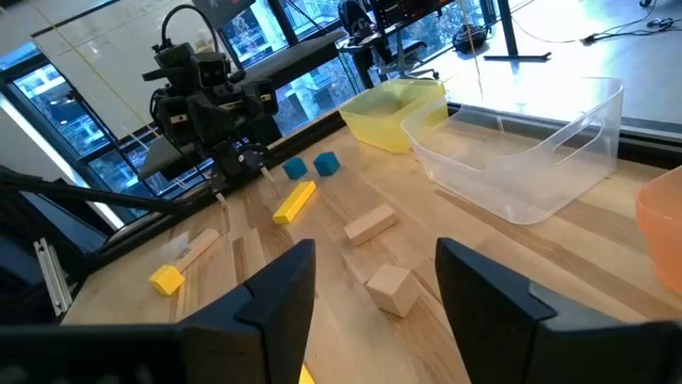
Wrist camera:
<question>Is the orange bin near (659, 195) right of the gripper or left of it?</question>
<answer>Right, I think.</answer>
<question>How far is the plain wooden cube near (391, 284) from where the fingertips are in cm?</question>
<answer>Around 19.4 cm to the plain wooden cube near (391, 284).</answer>
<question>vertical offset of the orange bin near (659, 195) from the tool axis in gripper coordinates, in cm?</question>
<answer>In gripper coordinates, the vertical correction needed to align with the orange bin near (659, 195) is 2.0 cm down.</answer>
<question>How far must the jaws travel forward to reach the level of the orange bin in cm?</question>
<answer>Around 10.1 cm to go.</answer>
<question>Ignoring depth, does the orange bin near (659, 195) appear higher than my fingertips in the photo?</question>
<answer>Yes.</answer>
